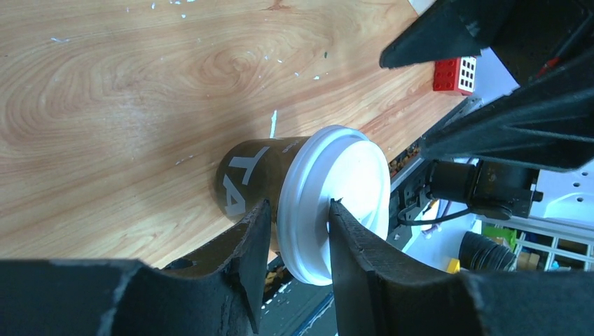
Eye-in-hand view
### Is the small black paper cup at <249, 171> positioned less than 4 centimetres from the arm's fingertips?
no

